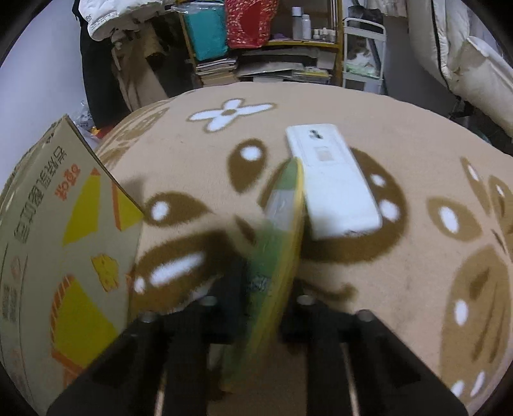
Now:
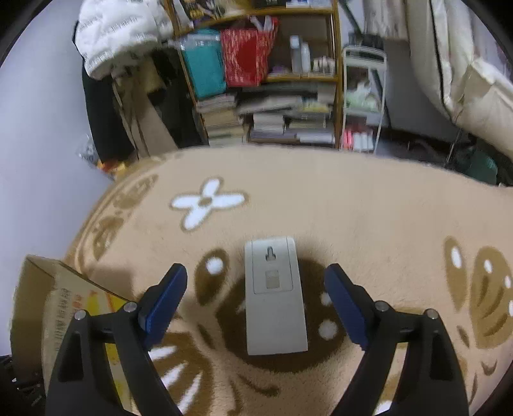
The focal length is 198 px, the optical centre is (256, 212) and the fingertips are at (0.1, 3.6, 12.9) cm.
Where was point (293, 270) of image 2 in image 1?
[342, 148]
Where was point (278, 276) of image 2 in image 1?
[329, 151]
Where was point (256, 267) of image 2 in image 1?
[303, 144]
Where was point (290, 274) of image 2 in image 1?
[340, 150]
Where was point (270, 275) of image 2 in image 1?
[319, 150]
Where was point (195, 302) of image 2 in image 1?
[231, 191]
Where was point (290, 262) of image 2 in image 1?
[337, 141]
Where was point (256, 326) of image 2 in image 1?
[318, 196]
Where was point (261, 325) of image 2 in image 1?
[323, 196]
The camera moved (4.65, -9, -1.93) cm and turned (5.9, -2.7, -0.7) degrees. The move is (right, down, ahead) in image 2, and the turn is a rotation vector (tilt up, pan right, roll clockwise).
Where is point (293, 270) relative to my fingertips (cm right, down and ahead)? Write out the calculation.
Match in image 1: (342, 148)
Lens distortion: too large to triangulate
Depth ≈ 16.7 cm
Right of the camera ≈ 3.3 cm
Down from the camera ≈ 5.1 cm
From the fingertips = (right, down, depth) - fingertips = (3.3, 5.1, 16.7) - (0.1, 3.6, 12.9) = (3.2, 1.5, 3.8) cm
Between the fingers? no
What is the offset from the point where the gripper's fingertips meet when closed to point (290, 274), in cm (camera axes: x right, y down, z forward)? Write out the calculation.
Match in image 1: (340, 150)
Lens distortion: too large to triangulate
Depth ≈ 16.5 cm
Right of the camera ≈ 3.0 cm
Down from the camera ≈ 5.4 cm
From the fingertips = (right, down, depth) - fingertips = (3.0, 5.4, 16.5) - (0.1, 3.6, 12.9) = (2.9, 1.8, 3.6) cm
Between the fingers? no
